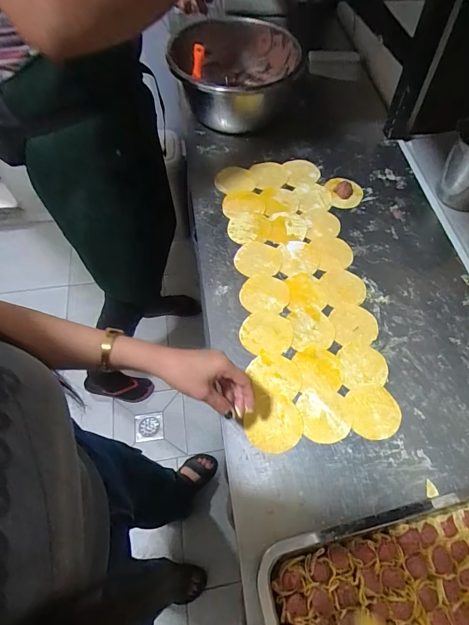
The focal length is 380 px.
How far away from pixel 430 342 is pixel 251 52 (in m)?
0.770

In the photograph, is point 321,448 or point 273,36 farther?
point 273,36

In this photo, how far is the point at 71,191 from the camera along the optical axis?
0.803m

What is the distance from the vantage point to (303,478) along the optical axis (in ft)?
1.605

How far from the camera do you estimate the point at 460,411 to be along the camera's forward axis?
52.8 cm

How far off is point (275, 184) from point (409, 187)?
10.87 inches

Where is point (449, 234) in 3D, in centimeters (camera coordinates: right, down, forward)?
(42.4, -15.2, 70.9)

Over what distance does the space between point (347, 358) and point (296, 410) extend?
4.72 inches

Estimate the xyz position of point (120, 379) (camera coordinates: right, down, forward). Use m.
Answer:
(-0.395, 0.241, 1.356)

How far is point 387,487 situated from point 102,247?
0.755 metres

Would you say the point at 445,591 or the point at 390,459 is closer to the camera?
the point at 445,591

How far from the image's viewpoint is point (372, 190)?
76.5 centimetres

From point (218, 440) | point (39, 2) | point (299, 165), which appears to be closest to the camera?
point (39, 2)

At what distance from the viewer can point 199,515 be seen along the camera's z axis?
117.0 cm

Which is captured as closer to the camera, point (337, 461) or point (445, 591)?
point (445, 591)

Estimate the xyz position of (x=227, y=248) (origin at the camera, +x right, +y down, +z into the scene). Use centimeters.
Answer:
(-0.9, -11.7, 71.1)

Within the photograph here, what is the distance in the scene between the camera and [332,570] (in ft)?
1.323

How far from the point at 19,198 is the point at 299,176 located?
147.0cm

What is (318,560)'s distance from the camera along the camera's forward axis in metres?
0.410

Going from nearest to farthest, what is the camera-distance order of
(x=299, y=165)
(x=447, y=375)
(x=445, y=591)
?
(x=445, y=591) → (x=447, y=375) → (x=299, y=165)

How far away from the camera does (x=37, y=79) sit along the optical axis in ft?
2.178

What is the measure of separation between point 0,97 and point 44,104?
11.9cm

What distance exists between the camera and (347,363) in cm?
57.8
